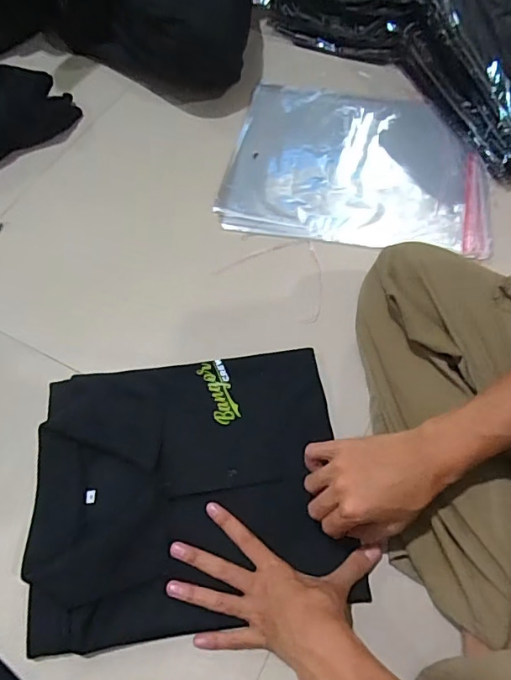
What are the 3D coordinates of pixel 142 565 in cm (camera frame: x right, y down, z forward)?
(-11.1, 22.2, 48.6)

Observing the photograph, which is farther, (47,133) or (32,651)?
(47,133)

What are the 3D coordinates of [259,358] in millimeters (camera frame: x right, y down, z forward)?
(5, 22, 595)

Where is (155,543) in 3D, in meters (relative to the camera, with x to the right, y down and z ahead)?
(-0.100, 0.204, 0.494)

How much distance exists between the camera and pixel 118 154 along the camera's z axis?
0.805 meters

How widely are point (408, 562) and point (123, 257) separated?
0.531m

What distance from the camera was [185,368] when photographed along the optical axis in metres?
0.593

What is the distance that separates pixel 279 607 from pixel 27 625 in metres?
0.242

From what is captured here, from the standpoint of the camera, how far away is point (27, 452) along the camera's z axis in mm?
559

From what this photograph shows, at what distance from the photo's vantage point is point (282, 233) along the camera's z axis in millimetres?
695

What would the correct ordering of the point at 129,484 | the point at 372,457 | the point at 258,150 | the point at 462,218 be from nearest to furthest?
the point at 372,457 < the point at 129,484 < the point at 462,218 < the point at 258,150

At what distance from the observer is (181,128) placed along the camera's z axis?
2.713 feet

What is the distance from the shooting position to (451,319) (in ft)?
1.589

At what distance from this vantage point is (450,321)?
483 millimetres

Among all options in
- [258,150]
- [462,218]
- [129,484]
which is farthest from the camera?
[258,150]

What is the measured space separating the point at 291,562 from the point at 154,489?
15.7 cm

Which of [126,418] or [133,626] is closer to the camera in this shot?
[133,626]

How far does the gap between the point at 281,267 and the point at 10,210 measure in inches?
16.42

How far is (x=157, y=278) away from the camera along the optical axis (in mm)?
686

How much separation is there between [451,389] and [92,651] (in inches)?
16.68

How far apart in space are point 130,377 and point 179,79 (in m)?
0.684

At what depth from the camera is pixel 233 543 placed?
492 millimetres
